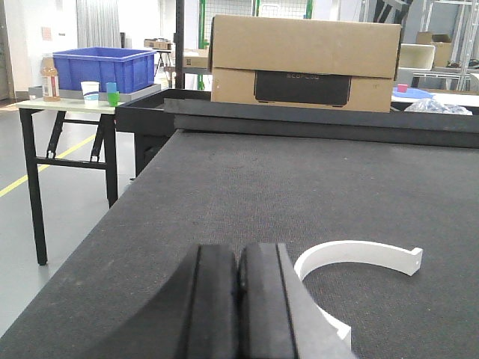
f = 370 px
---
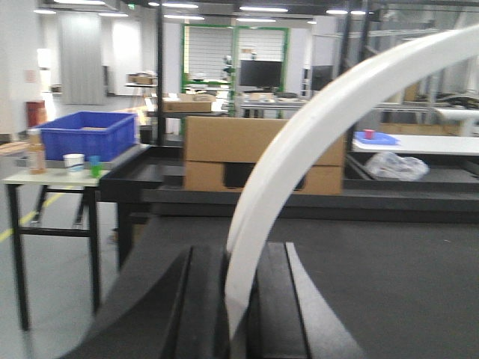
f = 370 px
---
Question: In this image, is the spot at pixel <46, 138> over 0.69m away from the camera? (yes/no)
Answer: Yes

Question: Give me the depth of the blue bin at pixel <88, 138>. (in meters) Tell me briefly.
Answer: 1.596m.

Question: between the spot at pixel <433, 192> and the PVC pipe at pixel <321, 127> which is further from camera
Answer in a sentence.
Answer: I'd go with the spot at pixel <433, 192>.

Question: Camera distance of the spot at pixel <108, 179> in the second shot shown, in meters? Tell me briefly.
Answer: Looks like 1.465m.

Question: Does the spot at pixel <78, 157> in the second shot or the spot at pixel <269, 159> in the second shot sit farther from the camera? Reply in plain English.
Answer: Looks like the spot at pixel <78, 157> in the second shot.

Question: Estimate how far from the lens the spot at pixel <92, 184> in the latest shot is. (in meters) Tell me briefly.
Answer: Looks like 1.465m.

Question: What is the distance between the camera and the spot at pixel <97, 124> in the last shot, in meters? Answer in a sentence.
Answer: I'd estimate 1.937m.

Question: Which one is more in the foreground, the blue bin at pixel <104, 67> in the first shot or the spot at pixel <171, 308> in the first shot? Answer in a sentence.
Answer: Pretty sure it's the spot at pixel <171, 308> in the first shot.

